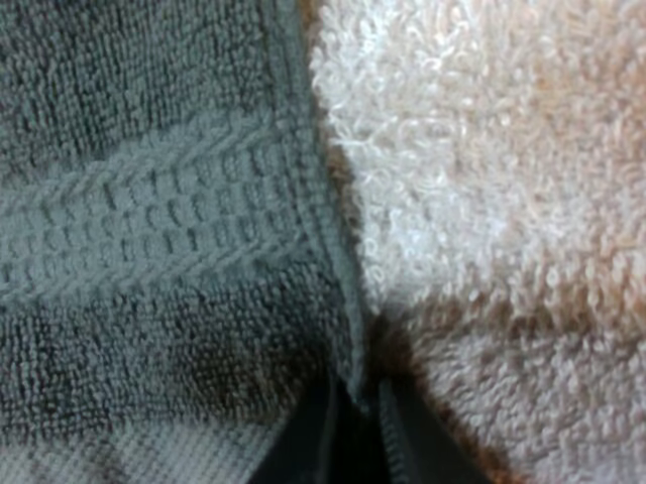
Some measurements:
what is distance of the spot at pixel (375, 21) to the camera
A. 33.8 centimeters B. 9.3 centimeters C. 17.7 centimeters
B
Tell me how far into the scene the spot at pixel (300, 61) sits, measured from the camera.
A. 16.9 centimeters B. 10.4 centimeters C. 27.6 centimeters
B
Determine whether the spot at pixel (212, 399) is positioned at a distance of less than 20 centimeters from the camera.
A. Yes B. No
A
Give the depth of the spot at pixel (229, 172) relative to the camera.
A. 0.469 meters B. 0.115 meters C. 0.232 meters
B
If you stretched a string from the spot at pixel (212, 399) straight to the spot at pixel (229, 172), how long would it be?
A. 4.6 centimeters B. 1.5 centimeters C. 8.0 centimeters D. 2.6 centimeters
A
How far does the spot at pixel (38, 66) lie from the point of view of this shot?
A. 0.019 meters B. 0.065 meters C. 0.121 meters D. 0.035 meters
C
